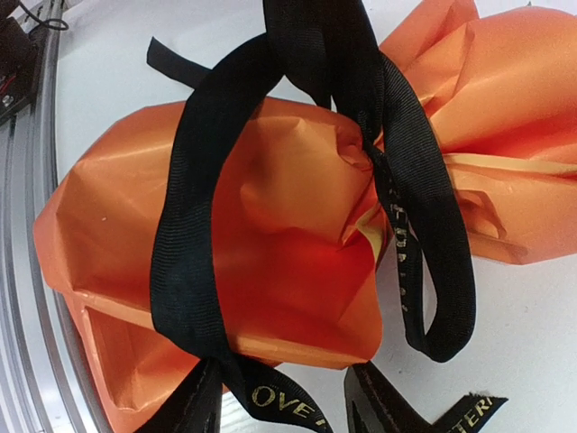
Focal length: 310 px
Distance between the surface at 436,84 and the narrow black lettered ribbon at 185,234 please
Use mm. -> About 108 mm.
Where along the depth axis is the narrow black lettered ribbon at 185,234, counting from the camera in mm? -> The camera is 84 mm from the narrow black lettered ribbon at 185,234.
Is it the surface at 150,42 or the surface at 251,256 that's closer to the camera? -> I'd say the surface at 251,256.
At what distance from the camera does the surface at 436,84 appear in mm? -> About 106 mm from the camera.
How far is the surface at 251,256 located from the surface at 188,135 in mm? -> I get 46 mm.
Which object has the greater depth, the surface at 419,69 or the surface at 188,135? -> The surface at 419,69 lies farther out.
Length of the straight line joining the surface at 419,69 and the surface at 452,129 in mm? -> Approximately 33 mm.
